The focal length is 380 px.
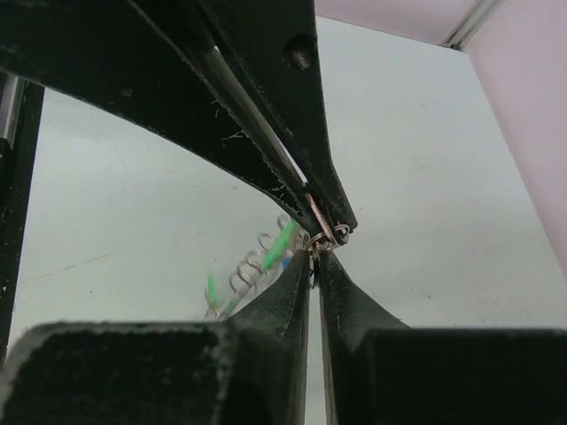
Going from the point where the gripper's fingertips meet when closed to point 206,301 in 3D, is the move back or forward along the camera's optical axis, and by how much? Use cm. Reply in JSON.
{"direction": "forward", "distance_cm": 23.3}

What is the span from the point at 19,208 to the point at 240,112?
0.370 m

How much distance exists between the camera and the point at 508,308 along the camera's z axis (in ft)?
1.632

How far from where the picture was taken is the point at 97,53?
6.3 centimetres

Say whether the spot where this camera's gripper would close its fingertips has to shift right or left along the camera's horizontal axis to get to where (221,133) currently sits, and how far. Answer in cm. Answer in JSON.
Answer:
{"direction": "left", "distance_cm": 2.7}

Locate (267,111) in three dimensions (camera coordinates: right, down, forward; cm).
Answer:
(-0.3, -2.4, 9.0)

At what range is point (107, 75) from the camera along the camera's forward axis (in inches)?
2.66

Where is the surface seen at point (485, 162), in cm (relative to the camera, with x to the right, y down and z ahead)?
(34.3, -8.5, 61.9)

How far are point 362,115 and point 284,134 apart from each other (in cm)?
50.5

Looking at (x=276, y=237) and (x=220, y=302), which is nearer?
(x=220, y=302)

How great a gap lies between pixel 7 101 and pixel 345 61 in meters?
0.450

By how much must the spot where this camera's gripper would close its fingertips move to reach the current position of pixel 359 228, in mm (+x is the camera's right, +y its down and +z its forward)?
(84, 3, 329)

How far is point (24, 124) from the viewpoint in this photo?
41.1 centimetres

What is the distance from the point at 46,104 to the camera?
42.1 centimetres

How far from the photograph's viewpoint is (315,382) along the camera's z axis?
0.091 m

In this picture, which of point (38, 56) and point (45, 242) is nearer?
point (38, 56)

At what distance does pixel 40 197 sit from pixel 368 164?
38.4 cm

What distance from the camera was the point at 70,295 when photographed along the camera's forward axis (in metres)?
0.350

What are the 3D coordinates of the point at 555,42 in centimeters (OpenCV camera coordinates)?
(45.1, -28.2, 59.1)

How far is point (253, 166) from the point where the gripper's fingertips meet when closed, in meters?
0.059

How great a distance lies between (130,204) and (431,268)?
0.367 m

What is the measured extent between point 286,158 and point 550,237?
0.657 m

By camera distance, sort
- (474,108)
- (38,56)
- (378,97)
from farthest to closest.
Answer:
(474,108), (378,97), (38,56)

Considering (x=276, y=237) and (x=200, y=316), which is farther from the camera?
(x=276, y=237)

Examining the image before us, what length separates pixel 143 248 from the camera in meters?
0.386

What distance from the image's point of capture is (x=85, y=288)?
35.6 centimetres

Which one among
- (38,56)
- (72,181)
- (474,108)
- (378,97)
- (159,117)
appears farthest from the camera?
(474,108)
